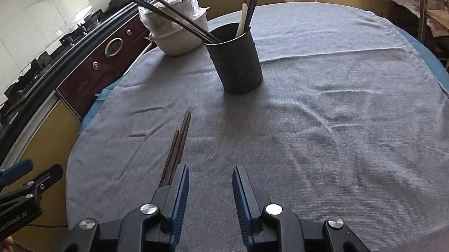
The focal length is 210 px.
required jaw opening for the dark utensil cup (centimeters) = 7.2
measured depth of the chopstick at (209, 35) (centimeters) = 33.2
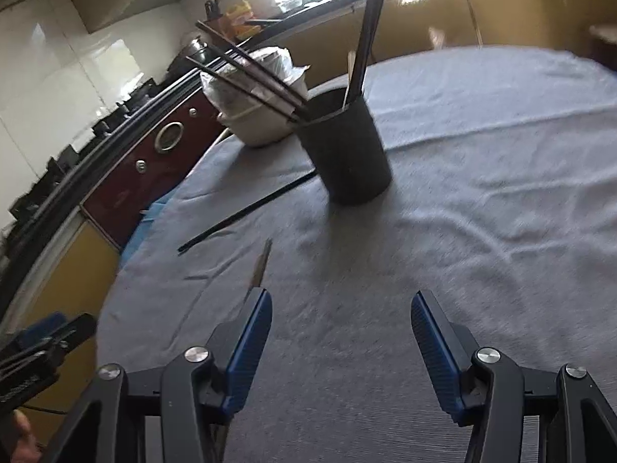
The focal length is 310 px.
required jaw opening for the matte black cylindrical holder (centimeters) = 6.9
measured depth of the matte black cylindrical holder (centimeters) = 28.5
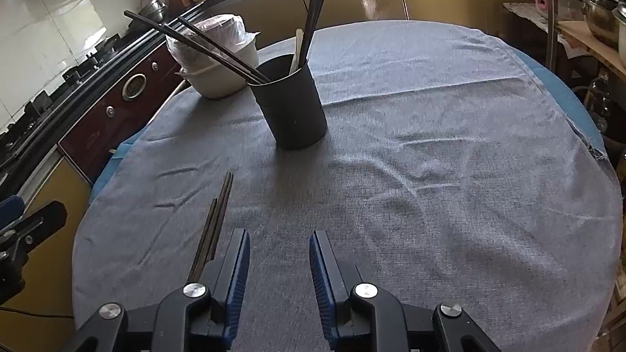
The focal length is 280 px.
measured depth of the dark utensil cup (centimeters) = 32.9
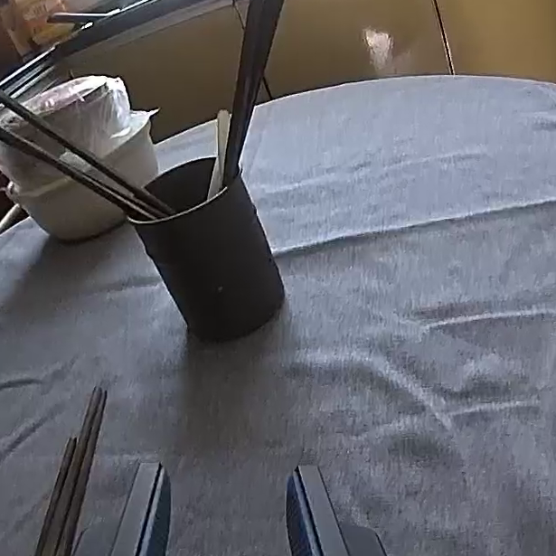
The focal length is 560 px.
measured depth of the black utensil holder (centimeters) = 33.7
